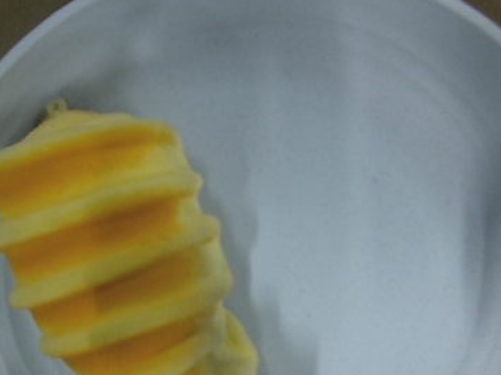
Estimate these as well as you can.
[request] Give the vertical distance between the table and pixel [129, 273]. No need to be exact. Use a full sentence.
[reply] Relative to the table, the height of pixel [129, 273] is 5 centimetres.
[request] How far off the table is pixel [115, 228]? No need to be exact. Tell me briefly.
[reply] Measured up from the table, pixel [115, 228] is at 4 centimetres.
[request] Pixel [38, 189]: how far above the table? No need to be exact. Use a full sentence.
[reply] Relative to the table, the height of pixel [38, 189] is 4 centimetres.
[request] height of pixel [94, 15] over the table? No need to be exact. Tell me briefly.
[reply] Pixel [94, 15] is 2 centimetres above the table.
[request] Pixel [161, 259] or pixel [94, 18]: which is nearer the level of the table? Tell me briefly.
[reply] Of pixel [161, 259] and pixel [94, 18], pixel [94, 18] is lower.
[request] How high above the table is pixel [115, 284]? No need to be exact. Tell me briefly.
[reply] Pixel [115, 284] is 5 centimetres above the table.
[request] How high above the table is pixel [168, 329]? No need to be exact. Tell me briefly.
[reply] Pixel [168, 329] is 4 centimetres above the table.
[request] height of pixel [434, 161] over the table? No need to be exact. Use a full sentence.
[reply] Relative to the table, the height of pixel [434, 161] is 0 centimetres.
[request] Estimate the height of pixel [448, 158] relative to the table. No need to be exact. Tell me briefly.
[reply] Measured up from the table, pixel [448, 158] is at 0 centimetres.
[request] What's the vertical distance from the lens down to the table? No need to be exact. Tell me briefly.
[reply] The lens's height over the table is 20 centimetres.
